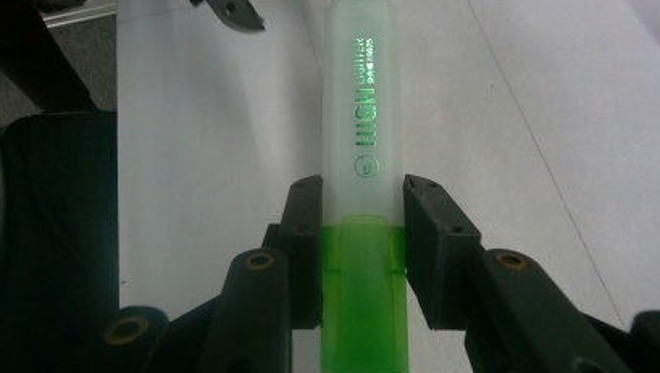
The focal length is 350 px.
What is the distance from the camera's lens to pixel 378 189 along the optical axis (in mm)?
91

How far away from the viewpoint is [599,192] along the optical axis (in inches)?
6.12

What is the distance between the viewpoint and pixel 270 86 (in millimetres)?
182

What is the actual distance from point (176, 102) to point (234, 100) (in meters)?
0.03

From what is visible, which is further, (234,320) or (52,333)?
(52,333)

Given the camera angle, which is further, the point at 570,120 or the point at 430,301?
the point at 570,120

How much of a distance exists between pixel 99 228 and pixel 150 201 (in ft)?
0.40

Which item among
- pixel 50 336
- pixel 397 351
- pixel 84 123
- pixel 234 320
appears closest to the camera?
pixel 234 320

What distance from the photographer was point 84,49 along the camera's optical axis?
906 millimetres

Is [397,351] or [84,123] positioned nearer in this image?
[397,351]

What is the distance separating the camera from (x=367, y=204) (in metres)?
0.09

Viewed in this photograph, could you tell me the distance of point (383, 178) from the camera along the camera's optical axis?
92 mm

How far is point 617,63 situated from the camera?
0.18 meters

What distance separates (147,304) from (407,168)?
0.425 feet

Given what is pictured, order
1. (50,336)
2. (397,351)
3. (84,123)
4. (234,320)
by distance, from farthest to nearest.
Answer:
(84,123)
(50,336)
(397,351)
(234,320)

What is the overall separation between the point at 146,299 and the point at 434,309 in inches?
5.04

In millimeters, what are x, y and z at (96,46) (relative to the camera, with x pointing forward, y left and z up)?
(907, 610, 366)

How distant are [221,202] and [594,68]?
0.20 metres

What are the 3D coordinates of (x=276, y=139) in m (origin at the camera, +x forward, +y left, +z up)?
(0.172, 0.026, 0.023)

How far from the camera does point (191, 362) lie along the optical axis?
58 mm

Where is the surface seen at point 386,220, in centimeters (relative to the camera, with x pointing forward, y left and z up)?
(8.9, -1.4, -0.9)

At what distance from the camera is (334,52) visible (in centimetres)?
10.7

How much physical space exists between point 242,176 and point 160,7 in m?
0.12
